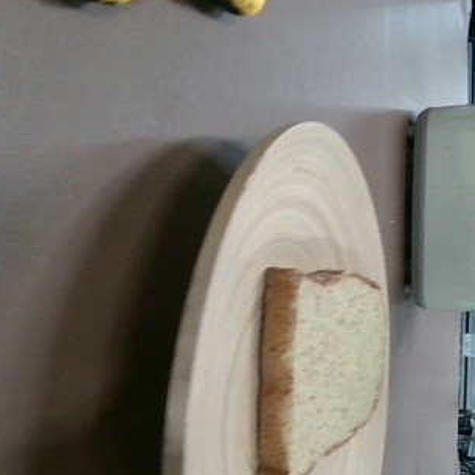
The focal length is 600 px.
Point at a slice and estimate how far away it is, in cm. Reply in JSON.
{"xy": [325, 318], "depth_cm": 33.4}
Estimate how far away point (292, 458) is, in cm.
31.2
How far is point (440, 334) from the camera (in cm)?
107.8
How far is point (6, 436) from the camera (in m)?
0.180
